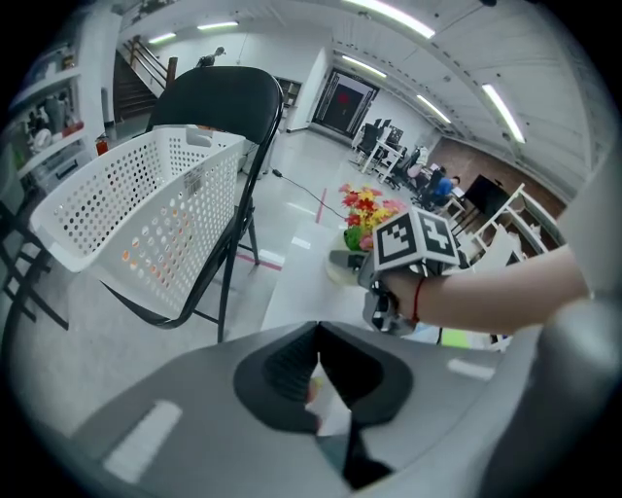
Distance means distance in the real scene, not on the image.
The spot at (397, 279) to the spot at (416, 320), how far? 5.5 cm
How far from the camera would you say the spot at (380, 299) is? 18.4 cm
In terms of depth, which comes first from the camera: the spot at (246, 341) or the spot at (319, 140)? the spot at (246, 341)
Compare the depth of the spot at (341, 148) and the spot at (416, 320); which is closer to the camera? the spot at (416, 320)
Say the depth of the spot at (282, 181). 141.3 cm
